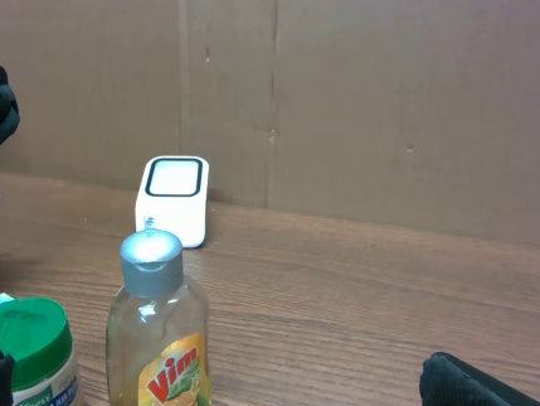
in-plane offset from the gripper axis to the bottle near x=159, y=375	36 millimeters to the left and 89 millimeters down
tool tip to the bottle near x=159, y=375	130 millimeters
